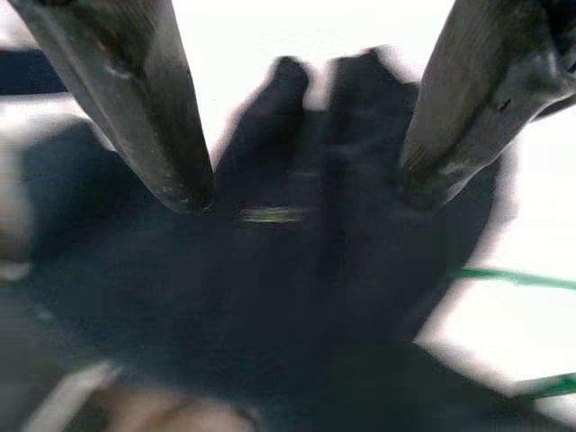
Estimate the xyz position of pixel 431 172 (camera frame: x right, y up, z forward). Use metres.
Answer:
(0.033, 0.012, 0.081)

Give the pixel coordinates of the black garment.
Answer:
[298,298]

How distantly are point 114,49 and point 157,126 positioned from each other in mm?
19

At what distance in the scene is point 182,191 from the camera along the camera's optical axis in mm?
85

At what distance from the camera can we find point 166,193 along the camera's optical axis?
0.277 feet

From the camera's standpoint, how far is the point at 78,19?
0.06 metres

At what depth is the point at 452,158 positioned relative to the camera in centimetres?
7.3

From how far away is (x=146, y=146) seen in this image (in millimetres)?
66

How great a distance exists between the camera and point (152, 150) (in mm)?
67

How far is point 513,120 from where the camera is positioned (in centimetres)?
6.3

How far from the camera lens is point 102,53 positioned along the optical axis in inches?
2.64

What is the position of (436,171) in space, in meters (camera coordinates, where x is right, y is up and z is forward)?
(0.033, 0.012, 0.080)
